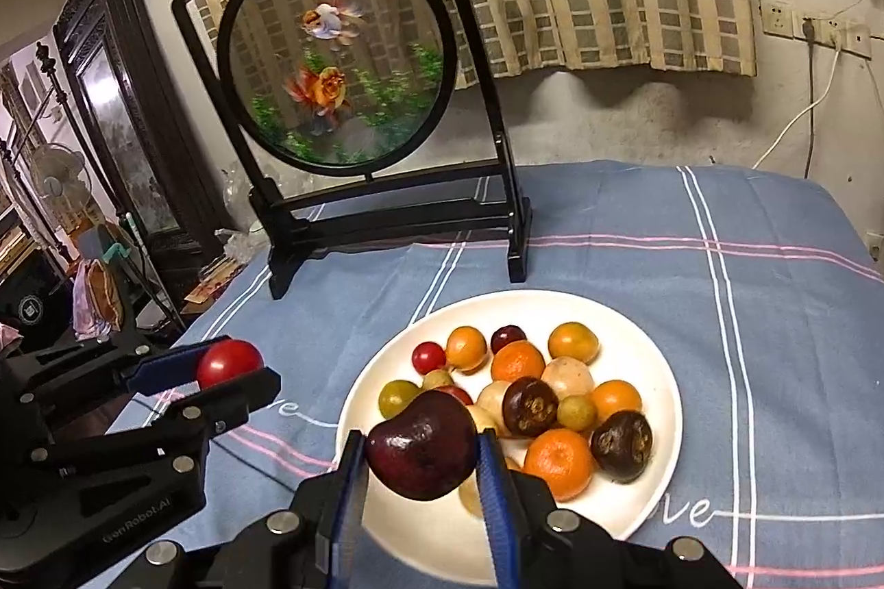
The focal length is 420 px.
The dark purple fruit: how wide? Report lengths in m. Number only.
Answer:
0.033
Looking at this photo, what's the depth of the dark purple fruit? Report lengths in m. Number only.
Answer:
0.115
